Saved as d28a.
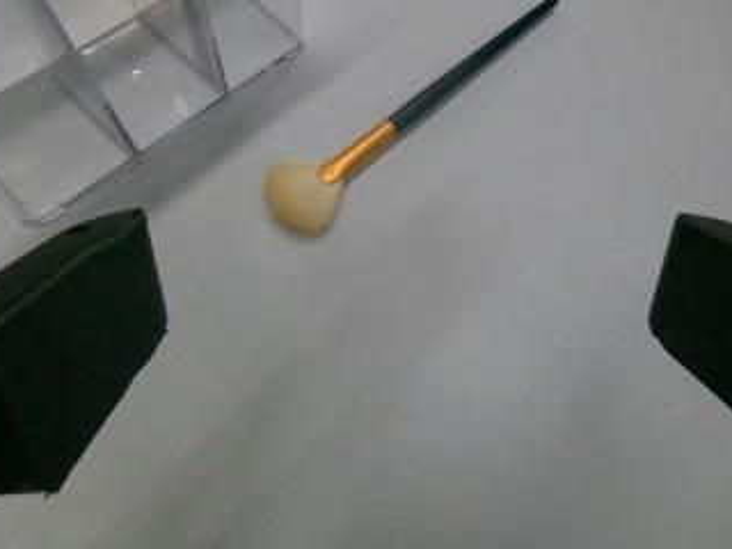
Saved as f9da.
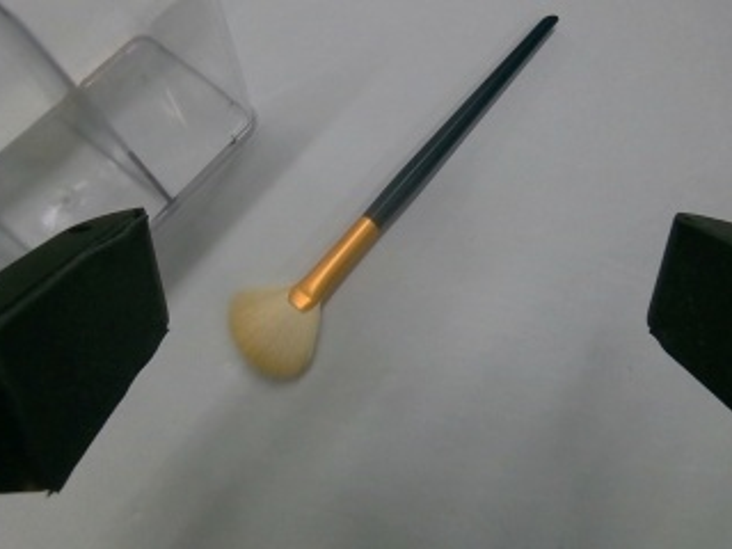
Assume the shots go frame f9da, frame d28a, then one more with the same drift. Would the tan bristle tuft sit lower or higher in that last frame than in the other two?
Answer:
Higher
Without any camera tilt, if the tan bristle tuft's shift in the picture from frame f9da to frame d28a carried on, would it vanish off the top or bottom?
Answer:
Top
